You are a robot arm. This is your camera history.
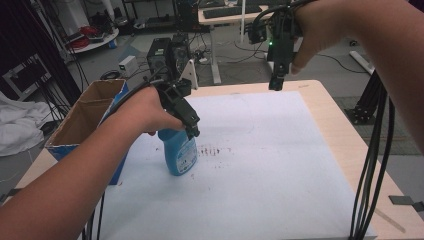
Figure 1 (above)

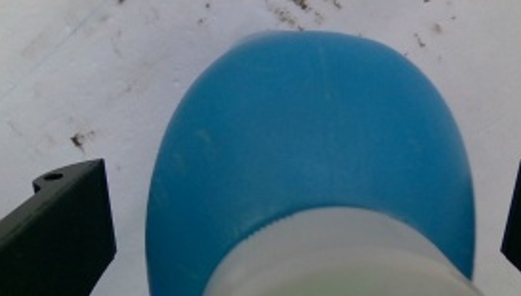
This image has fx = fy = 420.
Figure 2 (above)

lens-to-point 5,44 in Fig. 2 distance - 21 cm
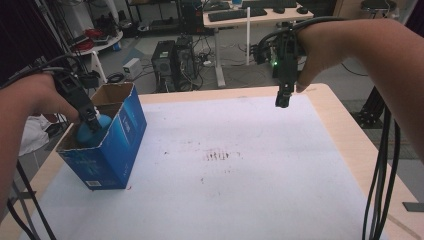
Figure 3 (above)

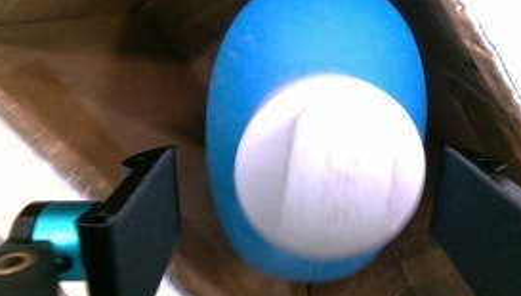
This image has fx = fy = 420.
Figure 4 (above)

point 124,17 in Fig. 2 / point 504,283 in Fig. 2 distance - 26 cm
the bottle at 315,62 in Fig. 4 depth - 10 cm
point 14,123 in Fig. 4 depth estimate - 10 cm
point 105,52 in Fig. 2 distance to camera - 21 cm
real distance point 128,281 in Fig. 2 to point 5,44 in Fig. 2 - 14 cm
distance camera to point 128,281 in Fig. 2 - 24 cm
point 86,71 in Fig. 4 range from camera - 14 cm
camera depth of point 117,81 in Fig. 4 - 16 cm
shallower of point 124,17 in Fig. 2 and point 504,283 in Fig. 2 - Point 124,17 in Fig. 2
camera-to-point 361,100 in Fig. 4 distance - 7 cm
